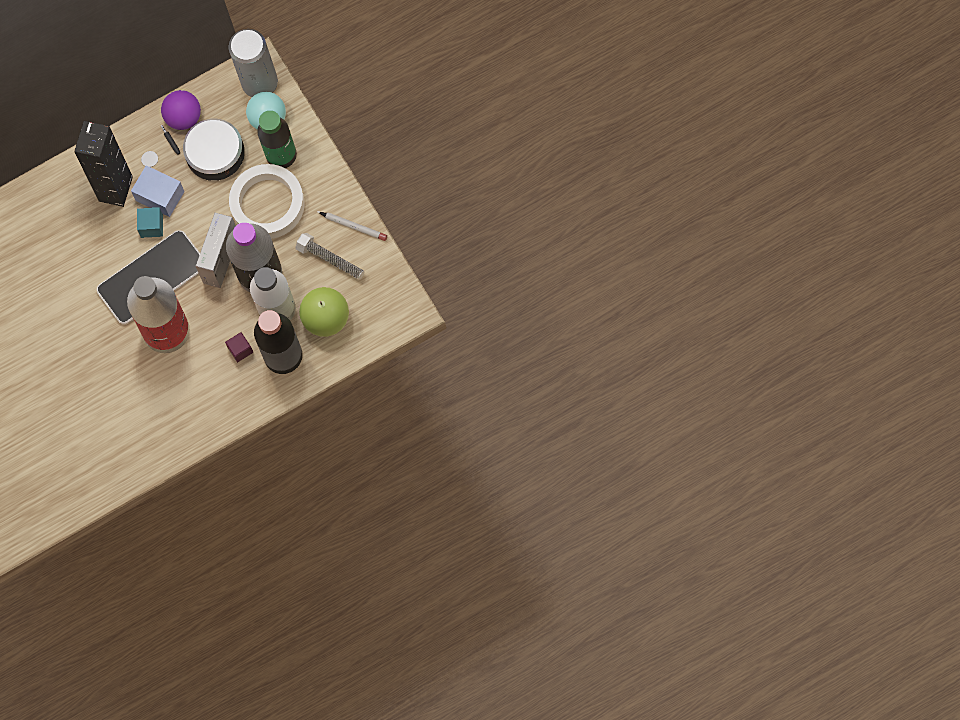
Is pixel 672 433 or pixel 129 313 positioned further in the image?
pixel 672 433

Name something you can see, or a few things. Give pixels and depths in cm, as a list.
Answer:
- bottle (276, 139): 474.8 cm
- block (157, 190): 480.1 cm

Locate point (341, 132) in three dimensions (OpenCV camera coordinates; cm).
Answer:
(-22.9, -37.6, 560.4)

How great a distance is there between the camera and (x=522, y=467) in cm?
539.3

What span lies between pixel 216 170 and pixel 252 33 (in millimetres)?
202

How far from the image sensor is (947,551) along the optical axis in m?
5.297

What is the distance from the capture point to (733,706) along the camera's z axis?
524.3 centimetres

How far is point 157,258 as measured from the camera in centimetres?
480.0

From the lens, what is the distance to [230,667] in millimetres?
5324

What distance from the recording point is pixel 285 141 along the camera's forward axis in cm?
476.3

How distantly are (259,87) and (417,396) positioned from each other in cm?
78.5

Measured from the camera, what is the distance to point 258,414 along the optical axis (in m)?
4.722

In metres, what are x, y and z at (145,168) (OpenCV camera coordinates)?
(-0.474, -0.272, 4.814)

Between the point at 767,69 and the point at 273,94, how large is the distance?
3.544 ft

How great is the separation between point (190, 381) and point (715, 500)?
1003 millimetres

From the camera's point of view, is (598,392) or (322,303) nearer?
(322,303)

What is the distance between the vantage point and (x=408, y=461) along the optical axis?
17.752ft
